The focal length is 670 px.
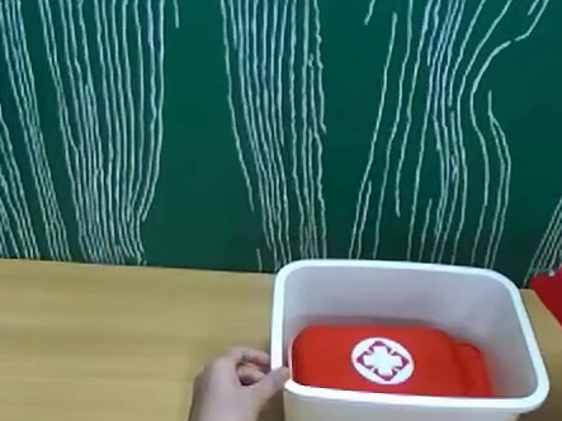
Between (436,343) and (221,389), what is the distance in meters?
0.303

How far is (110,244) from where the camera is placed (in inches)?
38.45

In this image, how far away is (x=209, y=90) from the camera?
31.81 inches

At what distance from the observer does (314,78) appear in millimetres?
789

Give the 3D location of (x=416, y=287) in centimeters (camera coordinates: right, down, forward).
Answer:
(16.4, 9.4, 80.9)

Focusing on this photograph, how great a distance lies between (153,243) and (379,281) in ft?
1.150

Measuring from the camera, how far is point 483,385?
78.4cm

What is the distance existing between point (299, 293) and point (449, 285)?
18.3cm

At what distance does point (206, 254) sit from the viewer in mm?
974

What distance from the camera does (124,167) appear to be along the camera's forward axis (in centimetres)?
88.7

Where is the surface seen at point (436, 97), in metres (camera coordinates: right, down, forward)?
(0.184, -0.134, 0.800)

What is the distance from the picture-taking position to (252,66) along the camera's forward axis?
78.7cm

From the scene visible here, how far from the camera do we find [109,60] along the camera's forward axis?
0.793 m

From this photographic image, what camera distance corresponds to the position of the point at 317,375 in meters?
0.716

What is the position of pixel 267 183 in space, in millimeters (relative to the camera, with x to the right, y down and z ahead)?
(-18, -36, 888)
